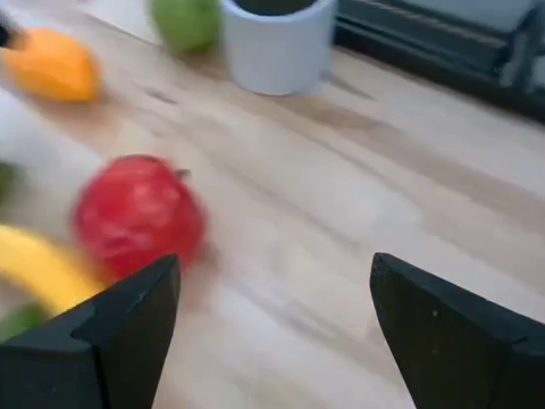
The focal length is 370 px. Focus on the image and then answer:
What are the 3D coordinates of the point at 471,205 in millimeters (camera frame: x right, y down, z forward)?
(140, 0, 272)

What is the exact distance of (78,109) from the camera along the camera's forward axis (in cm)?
33.2

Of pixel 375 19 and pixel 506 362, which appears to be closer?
pixel 506 362

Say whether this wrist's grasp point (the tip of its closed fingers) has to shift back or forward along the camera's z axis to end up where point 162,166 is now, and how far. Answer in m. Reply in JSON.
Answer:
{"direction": "forward", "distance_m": 0.107}

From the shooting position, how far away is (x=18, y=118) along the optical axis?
1.083 feet

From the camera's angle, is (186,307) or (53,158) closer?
(186,307)

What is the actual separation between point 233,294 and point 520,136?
0.826 feet

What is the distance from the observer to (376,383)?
8.50 inches

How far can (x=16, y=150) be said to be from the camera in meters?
0.311

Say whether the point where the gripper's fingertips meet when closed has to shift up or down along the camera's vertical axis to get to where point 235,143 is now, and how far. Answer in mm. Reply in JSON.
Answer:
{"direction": "up", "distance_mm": 70}

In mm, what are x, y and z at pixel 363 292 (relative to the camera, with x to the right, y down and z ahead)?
(58, 57, 242)

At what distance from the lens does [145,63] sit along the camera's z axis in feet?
1.182

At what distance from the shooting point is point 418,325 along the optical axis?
8.5 cm

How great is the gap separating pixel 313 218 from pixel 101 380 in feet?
0.722

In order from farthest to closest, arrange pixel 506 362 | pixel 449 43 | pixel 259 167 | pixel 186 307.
pixel 449 43 > pixel 259 167 > pixel 186 307 > pixel 506 362

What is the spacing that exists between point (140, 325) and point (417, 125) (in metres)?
0.290

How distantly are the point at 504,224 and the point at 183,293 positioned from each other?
22.4 centimetres

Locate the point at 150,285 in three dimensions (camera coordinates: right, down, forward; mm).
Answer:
(-27, 18, 80)

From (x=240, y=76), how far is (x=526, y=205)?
0.243 m

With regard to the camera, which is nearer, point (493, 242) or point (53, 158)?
point (493, 242)

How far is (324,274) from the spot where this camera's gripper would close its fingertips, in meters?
0.146

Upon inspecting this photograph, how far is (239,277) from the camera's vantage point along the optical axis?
249 mm

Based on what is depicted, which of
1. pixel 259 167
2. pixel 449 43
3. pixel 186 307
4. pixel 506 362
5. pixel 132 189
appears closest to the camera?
pixel 506 362

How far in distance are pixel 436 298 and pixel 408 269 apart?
0.057 ft

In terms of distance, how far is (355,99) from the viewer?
326 millimetres

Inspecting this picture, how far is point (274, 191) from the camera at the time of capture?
282 mm

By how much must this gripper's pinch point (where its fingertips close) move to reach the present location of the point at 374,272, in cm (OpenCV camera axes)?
(2.7, 0.0, -0.1)
